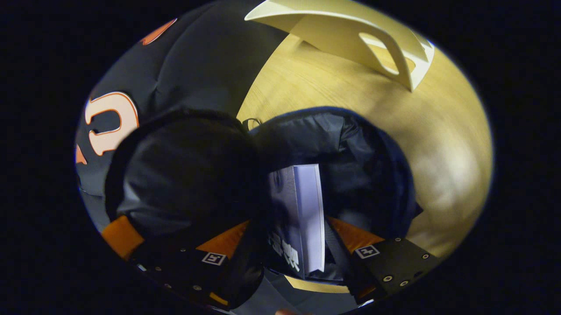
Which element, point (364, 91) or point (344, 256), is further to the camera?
point (364, 91)

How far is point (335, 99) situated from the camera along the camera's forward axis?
20.3cm

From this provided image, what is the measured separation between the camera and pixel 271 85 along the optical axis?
0.336 metres

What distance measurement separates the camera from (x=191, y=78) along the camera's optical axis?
0.262 metres

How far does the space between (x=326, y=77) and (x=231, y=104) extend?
0.372 meters

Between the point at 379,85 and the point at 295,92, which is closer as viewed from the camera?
the point at 379,85

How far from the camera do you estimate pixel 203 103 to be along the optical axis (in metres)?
0.370

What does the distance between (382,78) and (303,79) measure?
0.169m

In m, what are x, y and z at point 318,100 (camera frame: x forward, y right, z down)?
(0.231, 0.068, -0.128)

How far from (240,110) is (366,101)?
0.456 metres

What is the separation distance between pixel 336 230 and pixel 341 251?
0.031 meters

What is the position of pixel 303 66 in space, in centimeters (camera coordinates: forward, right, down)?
(24.3, 4.9, -24.4)

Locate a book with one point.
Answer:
(302, 214)

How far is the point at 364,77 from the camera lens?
15.3cm

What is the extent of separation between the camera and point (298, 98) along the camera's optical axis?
26.8 centimetres

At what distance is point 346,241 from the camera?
0.075 m

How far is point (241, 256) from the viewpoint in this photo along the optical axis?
0.224 ft

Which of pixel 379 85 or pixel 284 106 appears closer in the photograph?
pixel 379 85
